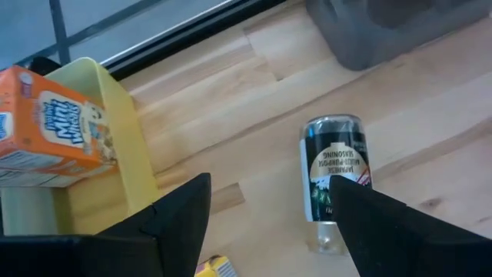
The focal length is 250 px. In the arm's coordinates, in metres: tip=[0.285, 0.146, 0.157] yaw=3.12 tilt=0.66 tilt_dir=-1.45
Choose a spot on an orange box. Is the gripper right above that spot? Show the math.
Orange box: at (46, 131)
Spot straight below the gripper: (274, 204)
Error right in the image: about -0.183 m
Error up in the image: about 0.054 m
Image right, in the arm's axes = (cos(yaw), sin(yaw)) = (cos(3.12), sin(3.12)) = (-1.000, 0.022)
Image up, in the arm's axes = (-sin(yaw), cos(yaw)) = (-0.022, -1.000)
Move = error right * image right + error up * image up = -0.183 * (-1.000, 0.022) + 0.054 * (-0.022, -1.000) = (0.182, -0.058) m
Goal = tip + move = (0.285, 0.146) + (0.182, -0.058) = (0.467, 0.088) m
Distance to move = sqrt(0.182^2 + (-0.058)^2) = 0.191 m
Lined up (within 0.02 m)? 0.191 >= 0.02, so no
